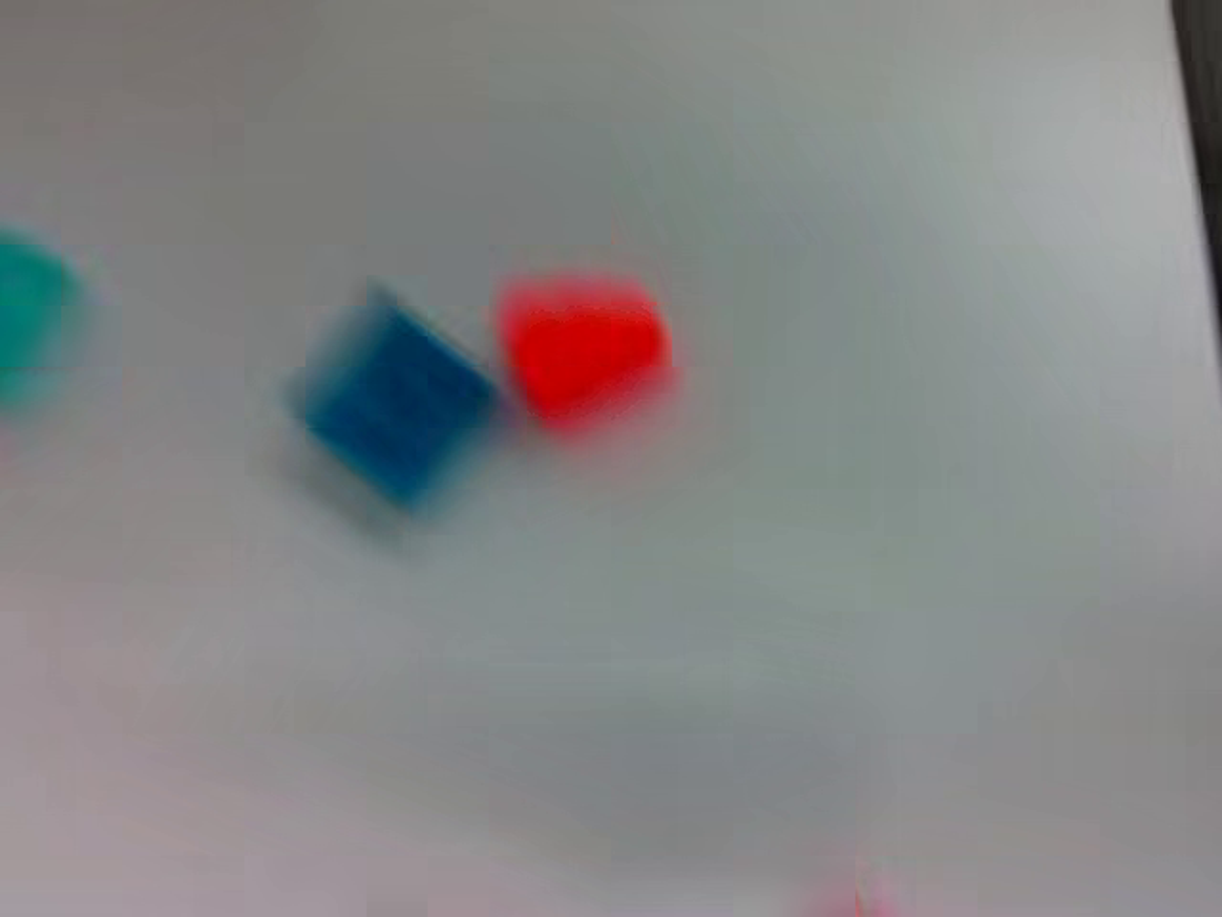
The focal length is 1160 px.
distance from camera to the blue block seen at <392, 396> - 25cm
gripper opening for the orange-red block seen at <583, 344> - 4cm
